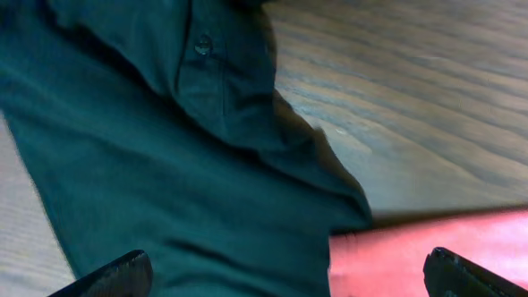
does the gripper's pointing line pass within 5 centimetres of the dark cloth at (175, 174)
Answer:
no
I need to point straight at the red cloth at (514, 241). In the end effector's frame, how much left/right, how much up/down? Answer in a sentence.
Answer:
The in-plane displacement from the gripper axis to the red cloth at (514, 241) amounts to 16.8 centimetres to the right and 7.5 centimetres down.
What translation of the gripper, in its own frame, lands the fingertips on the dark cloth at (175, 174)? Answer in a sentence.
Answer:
Move 8.0 centimetres to the left, 2.8 centimetres down and 11.2 centimetres forward.
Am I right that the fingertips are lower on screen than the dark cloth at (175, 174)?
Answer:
Yes.
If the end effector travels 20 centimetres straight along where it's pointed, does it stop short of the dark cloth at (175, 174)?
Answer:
no
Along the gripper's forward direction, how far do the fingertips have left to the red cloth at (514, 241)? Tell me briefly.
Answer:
About 9.4 centimetres along the axis.
